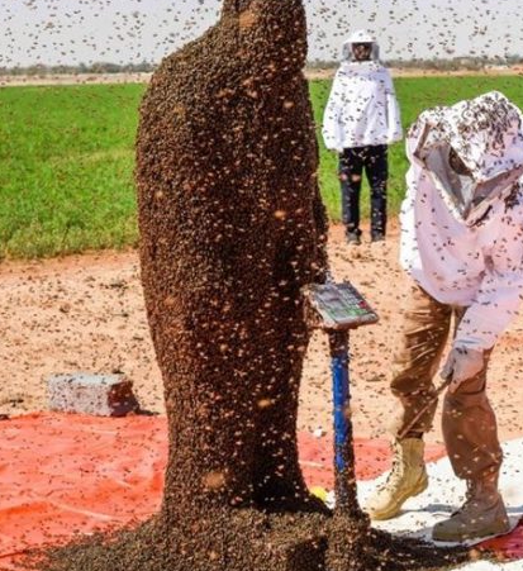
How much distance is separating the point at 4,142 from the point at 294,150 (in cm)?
2850

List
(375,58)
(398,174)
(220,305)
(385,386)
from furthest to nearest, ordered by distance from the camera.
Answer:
1. (398,174)
2. (375,58)
3. (385,386)
4. (220,305)

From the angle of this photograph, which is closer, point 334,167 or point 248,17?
point 248,17

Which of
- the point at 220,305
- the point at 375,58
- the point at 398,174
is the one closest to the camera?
the point at 220,305

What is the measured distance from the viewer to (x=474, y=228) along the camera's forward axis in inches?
248

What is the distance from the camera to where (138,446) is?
26.7ft

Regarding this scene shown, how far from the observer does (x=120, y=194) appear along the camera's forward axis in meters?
20.9

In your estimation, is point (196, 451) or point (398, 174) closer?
point (196, 451)

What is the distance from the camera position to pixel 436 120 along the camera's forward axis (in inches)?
244

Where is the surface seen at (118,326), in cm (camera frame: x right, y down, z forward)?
(-109, 31, 1140)

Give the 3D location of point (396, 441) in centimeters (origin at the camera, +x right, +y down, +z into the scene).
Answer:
(63, 73, 698)

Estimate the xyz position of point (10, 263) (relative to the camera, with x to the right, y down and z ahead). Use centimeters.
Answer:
(-245, -21, 1454)

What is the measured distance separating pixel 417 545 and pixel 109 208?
1301 centimetres

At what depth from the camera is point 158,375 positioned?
10188 mm

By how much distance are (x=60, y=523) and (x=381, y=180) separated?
311 inches

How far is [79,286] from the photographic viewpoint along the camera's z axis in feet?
40.8

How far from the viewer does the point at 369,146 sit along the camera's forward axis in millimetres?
14243

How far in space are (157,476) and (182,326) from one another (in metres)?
1.91

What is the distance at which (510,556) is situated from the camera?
245 inches

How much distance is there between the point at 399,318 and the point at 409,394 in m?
4.89

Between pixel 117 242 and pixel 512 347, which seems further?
pixel 117 242

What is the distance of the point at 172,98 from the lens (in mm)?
5787

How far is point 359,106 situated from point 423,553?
27.1 ft
